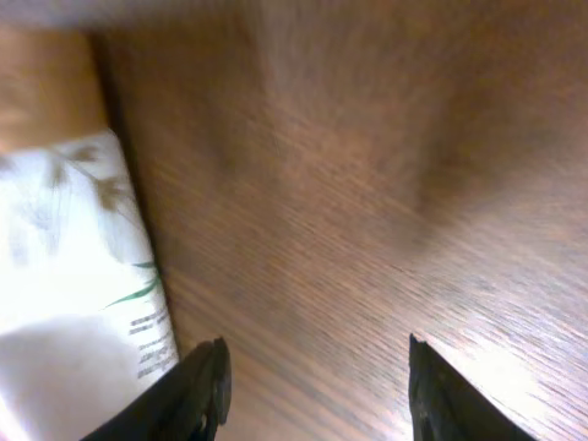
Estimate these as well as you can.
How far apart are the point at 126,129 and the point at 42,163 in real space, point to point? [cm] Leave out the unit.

2.7

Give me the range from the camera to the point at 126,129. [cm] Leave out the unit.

13.1

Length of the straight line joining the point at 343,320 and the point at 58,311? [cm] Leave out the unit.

9.5

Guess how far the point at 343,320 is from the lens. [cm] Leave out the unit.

13.0

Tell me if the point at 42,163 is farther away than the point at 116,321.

nope

